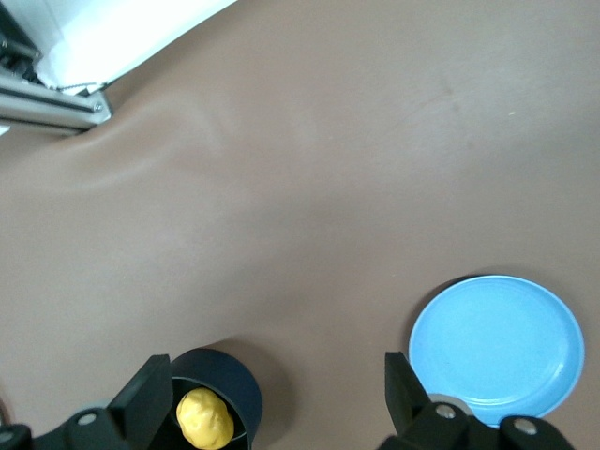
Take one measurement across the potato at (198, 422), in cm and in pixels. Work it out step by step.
Actual span ≈ 6.6 cm
Endpoints: (182, 431), (227, 408)
Span in pixels = √((227 - 182)² + (431 - 408)²) = 51 px
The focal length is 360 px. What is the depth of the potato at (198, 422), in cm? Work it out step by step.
Distance from the camera = focal length · actual span / span in pixels = 360 · 6.6 / 51 = 46.6 cm
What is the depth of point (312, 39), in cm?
43.9
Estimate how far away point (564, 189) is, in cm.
41.9
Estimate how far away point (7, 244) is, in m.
0.553
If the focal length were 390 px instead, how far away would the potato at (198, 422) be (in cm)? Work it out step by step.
Distance from the camera = focal length · actual span / span in pixels = 390 · 6.6 / 51 = 50.5 cm
